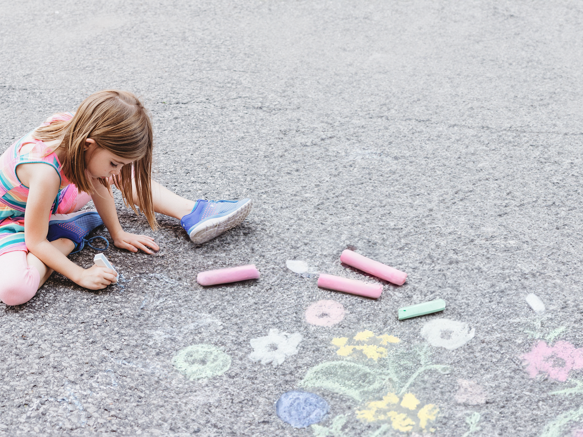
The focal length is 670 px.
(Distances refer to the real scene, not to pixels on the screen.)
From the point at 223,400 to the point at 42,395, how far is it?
50 centimetres

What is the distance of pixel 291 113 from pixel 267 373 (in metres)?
1.73

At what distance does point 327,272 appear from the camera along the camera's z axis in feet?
7.69

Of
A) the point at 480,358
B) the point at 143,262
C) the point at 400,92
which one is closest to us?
the point at 480,358

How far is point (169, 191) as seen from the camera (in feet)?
8.68

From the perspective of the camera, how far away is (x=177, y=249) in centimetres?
249

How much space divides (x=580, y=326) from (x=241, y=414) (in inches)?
42.4

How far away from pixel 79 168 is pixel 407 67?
2.26 metres

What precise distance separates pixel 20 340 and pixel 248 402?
2.46ft

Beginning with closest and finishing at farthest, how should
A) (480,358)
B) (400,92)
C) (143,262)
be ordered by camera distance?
(480,358), (143,262), (400,92)

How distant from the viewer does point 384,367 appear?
1948mm

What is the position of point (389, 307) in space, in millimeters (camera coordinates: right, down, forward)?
(320, 289, 2176)

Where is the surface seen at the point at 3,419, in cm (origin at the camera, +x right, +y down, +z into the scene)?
(-77, 54, 181)

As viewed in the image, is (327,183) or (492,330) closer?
(492,330)

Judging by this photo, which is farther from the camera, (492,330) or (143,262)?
(143,262)

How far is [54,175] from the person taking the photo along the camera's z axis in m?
2.11

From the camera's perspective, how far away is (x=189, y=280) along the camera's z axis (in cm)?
233

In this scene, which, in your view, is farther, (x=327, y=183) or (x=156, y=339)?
(x=327, y=183)

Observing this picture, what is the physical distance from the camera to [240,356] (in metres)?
2.01

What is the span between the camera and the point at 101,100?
210 cm

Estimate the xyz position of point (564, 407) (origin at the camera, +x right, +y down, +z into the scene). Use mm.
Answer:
(741, 512, 1787)

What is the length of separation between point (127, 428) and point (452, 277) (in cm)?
116

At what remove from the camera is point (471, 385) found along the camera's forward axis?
187cm
